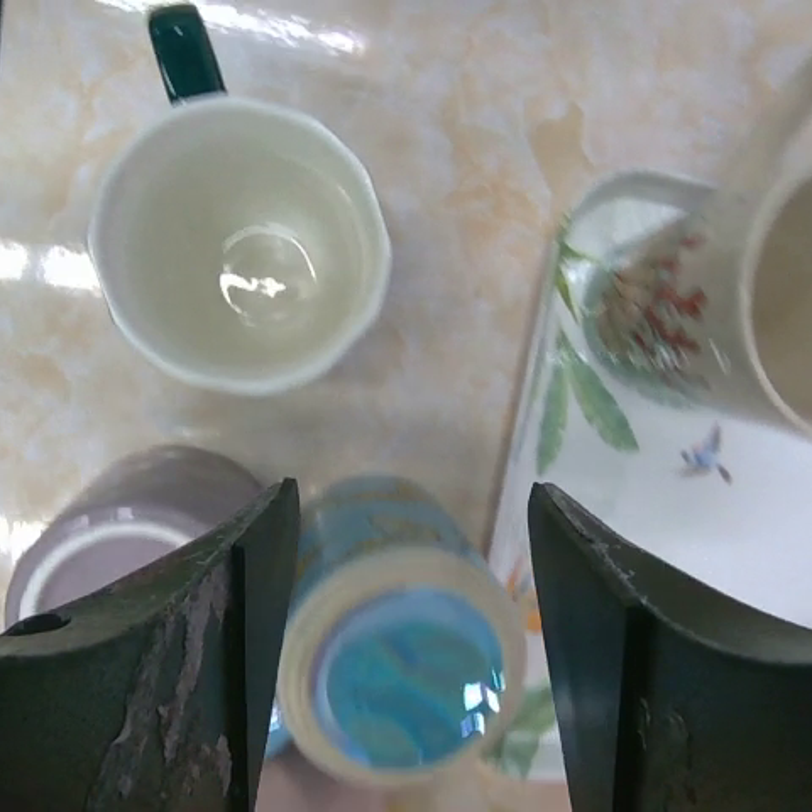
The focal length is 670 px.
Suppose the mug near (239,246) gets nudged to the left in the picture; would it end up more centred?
no
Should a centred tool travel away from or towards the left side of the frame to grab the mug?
towards
